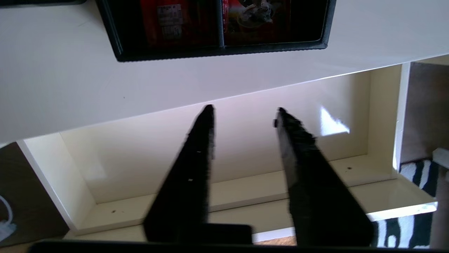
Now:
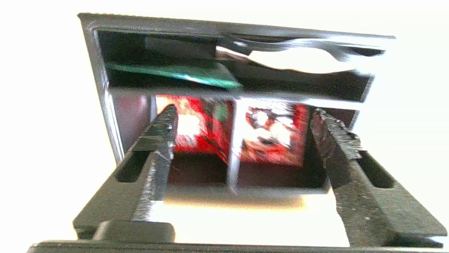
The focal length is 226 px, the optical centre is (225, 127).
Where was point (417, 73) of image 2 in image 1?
[317, 105]
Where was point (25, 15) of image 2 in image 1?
[123, 136]
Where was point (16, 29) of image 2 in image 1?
[120, 142]
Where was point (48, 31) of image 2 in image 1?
[133, 139]
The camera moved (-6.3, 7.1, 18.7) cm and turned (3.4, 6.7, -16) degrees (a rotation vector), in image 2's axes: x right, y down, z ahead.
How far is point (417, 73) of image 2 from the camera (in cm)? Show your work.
Same point in image 1: (317, 105)
Lens distortion: small
Corrected for the turn = (317, 105) rotated by (-3.4, -6.7, 16) degrees = (288, 140)
Parallax in x = 288 - 417 = -129 px
Pixels from centre = 288 - 225 = 63 px
Depth = (focal length * move right - pixels from centre * move ahead) / parallax = (226 * (-6.3) - 63 * 18.7) / (-129) = (-1423.8 - 1178.1) / (-129) = -2601.9 / (-129) = 20.2 cm
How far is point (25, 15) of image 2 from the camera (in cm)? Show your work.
Same point in image 1: (123, 136)
Lens distortion: small
Corrected for the turn = (123, 136) rotated by (-3.4, -6.7, 16) degrees = (89, 116)
Parallax in y = 116 - 15 = 101 px
Pixels from centre = 116 - 127 = -11 px
Depth = (focal length * move down - pixels from centre * move ahead) / parallax = (226 * 7.1 - (-11) * 18.7) / 101 = (1604.6 - (-205.7)) / 101 = 1810.3 / 101 = 17.9 cm
